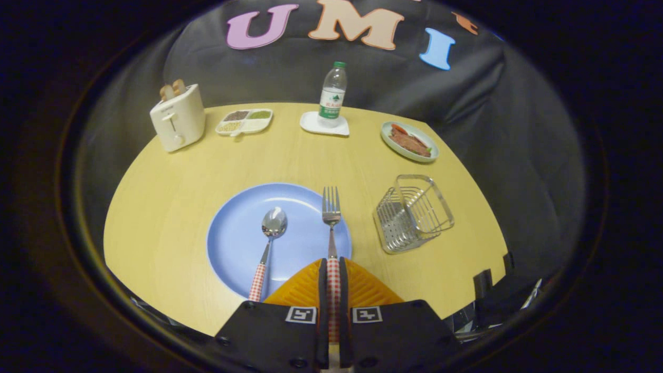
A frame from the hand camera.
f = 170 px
depth at the fork located at [331, 218]	19 centimetres
depth at the blue plate located at [235, 244]	21 centimetres
depth at the divided snack tray located at [244, 122]	41 centimetres
depth at the spoon located at [269, 233]	23 centimetres
depth at pixel [325, 161]	38 centimetres
depth at pixel [420, 139]	51 centimetres
range to pixel [354, 233]	27 centimetres
